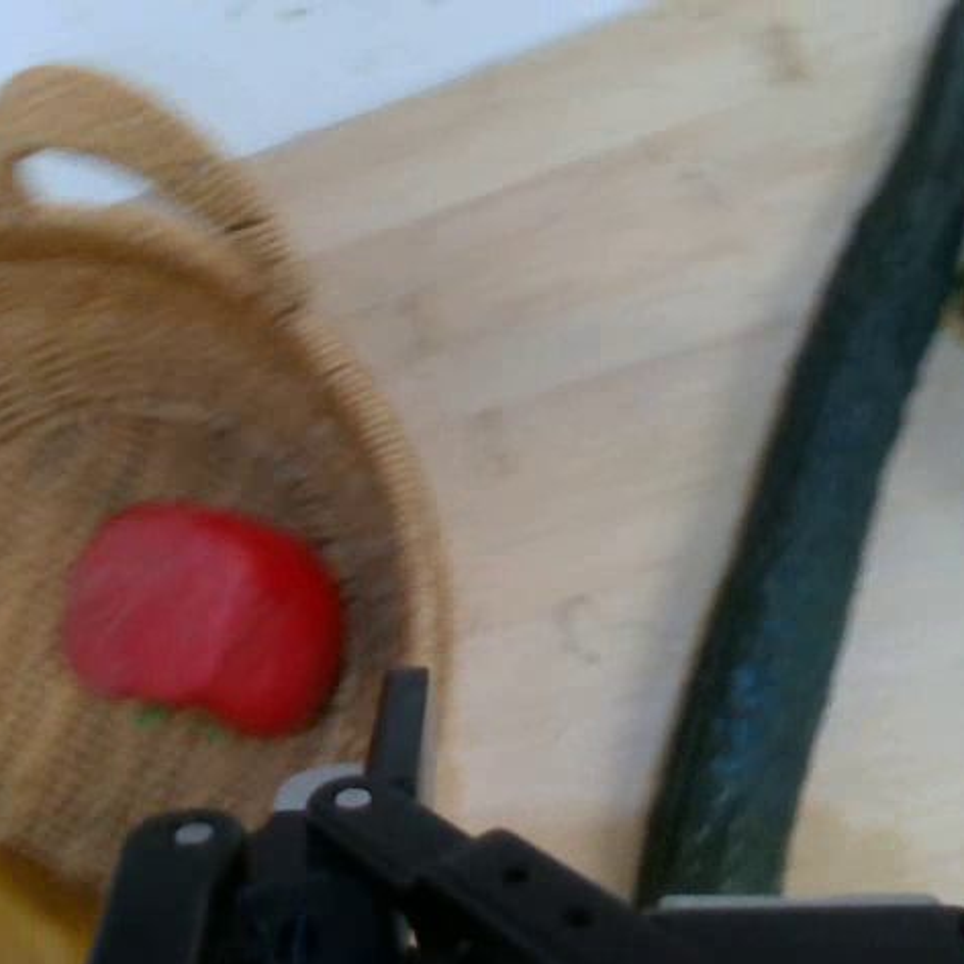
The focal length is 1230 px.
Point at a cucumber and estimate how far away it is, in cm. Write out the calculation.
Pixel: (817, 532)
Edge pixels: (769, 439), (883, 471)
Span in pixels = sqrt((883 - 769)**2 + (471 - 439)**2) = 118 px
Physical span ~ 3.3 cm
Distance = focal length * physical span / span in pixels = 1230 * 3.3 / 118 = 34.4 cm
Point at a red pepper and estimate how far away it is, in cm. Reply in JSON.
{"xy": [207, 613], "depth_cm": 33.9}
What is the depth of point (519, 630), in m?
0.389
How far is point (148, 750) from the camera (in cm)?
40.3
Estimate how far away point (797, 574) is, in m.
0.343
